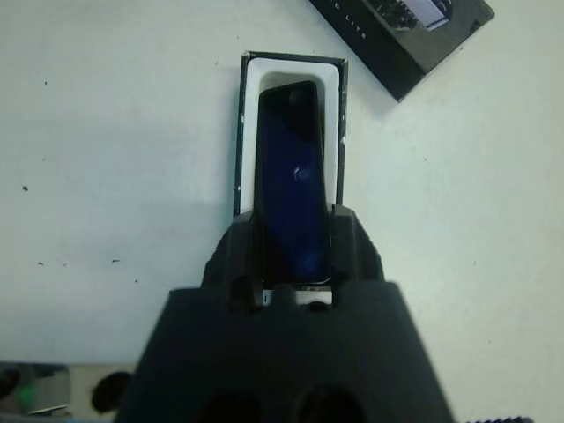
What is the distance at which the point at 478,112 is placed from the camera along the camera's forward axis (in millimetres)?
151

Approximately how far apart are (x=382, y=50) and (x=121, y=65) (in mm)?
134

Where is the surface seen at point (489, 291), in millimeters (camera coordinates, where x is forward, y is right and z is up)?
(150, 114, -37)

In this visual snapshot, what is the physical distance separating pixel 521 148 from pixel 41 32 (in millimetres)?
276

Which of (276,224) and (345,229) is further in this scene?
(276,224)

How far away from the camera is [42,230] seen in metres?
0.13

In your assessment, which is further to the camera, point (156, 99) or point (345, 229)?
point (156, 99)

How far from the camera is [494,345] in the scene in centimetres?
14.9

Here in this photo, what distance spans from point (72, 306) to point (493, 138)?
24.6 cm

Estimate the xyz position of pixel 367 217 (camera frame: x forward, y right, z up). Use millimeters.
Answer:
(144, 42, 5)

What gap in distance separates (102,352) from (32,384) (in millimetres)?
36

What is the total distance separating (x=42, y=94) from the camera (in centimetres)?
13.0

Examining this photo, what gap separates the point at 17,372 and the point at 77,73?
0.15 meters

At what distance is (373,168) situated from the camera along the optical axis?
0.475ft

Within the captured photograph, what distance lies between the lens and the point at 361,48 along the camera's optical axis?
0.456 feet

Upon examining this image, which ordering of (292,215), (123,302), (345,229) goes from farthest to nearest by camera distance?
(123,302) > (292,215) > (345,229)

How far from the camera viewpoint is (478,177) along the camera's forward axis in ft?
0.49

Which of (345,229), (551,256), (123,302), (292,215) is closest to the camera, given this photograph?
(345,229)

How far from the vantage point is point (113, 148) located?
133 millimetres

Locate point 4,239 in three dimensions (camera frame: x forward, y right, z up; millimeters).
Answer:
(127, -144, -7)

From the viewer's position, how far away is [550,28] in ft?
0.52

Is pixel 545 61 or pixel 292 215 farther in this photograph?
pixel 545 61

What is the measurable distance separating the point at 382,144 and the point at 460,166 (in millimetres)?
48
